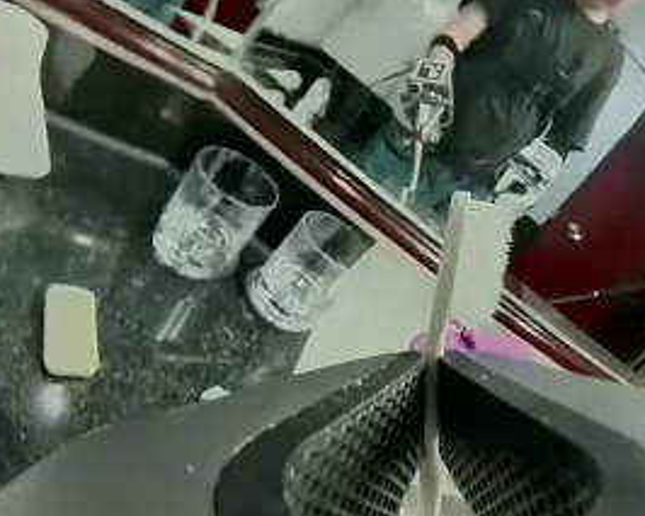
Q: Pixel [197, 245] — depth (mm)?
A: 319
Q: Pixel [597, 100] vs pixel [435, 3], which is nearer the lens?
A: pixel [597, 100]
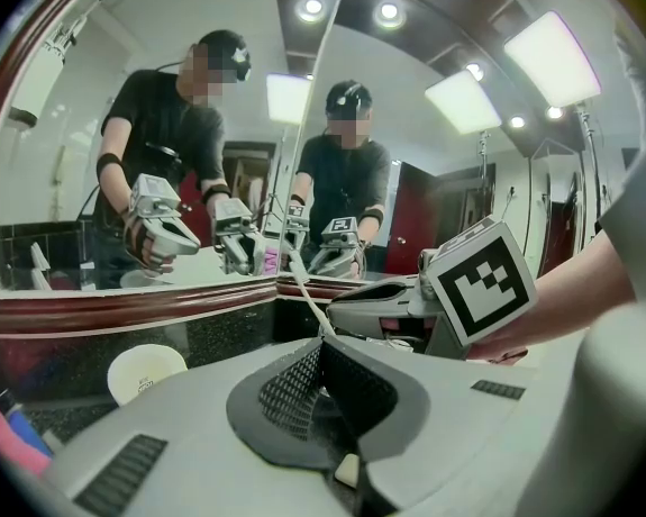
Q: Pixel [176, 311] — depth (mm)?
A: 149
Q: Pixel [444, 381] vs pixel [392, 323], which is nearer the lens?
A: pixel [444, 381]
